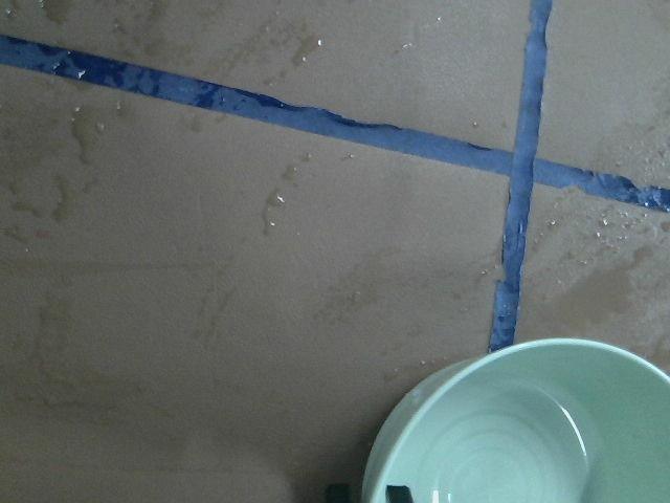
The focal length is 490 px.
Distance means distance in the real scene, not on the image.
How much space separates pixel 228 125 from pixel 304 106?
29 mm

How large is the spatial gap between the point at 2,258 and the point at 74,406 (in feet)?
0.178

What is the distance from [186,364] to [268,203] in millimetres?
63

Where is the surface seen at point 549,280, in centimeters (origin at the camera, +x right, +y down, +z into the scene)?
(8.4, 1.0, 19.3)

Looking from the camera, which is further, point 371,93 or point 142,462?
point 371,93

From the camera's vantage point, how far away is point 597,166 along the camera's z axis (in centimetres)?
20.0

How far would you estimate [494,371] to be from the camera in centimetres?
18.0

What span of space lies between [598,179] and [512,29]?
2.78 inches

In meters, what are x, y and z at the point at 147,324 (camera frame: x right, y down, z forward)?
(-0.064, 0.024, 0.166)

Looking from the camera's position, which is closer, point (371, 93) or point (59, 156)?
point (59, 156)

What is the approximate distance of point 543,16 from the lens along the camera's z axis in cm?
20.1

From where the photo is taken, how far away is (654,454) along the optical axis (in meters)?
0.168

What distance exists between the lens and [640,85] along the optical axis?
0.206 m

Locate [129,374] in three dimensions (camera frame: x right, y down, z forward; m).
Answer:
(-0.069, 0.041, 0.164)

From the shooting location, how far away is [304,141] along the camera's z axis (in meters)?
0.180

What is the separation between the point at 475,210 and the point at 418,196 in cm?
2.4

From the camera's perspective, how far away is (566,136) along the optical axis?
0.199 m

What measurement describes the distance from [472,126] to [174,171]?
0.115m

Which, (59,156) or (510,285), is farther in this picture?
(510,285)

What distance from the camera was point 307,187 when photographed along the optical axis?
179 mm

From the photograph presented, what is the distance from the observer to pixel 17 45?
0.543 feet
